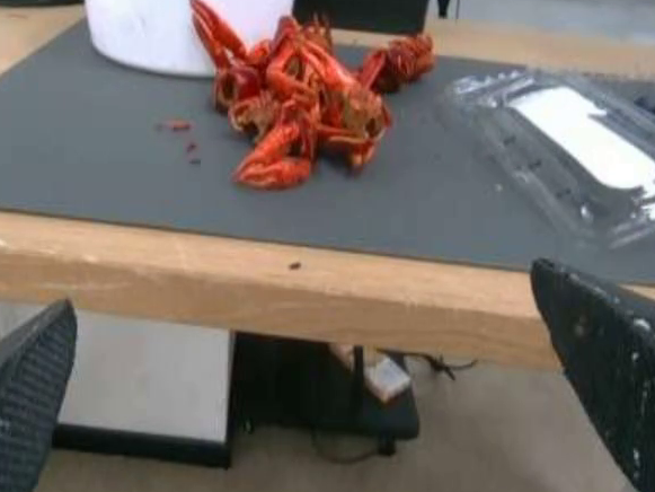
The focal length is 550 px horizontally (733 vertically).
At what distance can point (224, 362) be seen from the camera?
1.07 meters

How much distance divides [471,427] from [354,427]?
13.00 inches

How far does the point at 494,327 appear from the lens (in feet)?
0.85

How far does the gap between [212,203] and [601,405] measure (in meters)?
0.22

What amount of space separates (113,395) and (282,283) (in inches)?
37.97

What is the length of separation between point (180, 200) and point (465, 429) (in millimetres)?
1230

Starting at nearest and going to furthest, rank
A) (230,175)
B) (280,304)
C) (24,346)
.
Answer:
(24,346)
(280,304)
(230,175)

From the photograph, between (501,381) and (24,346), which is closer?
(24,346)

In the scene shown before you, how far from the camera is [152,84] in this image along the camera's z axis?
434mm

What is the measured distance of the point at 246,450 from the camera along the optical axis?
3.947 feet

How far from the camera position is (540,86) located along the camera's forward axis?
452 mm

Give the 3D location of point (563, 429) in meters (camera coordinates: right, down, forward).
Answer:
(0.584, 0.346, 1.474)

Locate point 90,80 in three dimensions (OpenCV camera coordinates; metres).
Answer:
(-0.191, -0.100, 0.425)

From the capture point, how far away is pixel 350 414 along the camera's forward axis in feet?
4.19

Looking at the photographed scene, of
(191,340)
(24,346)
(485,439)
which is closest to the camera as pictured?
(24,346)

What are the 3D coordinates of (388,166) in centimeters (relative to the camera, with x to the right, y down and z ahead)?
(3.8, -3.8, 36.7)

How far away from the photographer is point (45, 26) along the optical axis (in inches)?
21.70

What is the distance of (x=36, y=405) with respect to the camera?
94 millimetres

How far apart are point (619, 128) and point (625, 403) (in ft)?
1.08

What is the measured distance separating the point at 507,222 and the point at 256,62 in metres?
0.20

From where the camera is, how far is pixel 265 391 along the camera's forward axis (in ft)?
4.20

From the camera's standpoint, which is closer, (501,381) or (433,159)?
(433,159)

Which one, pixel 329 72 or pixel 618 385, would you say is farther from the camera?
pixel 329 72
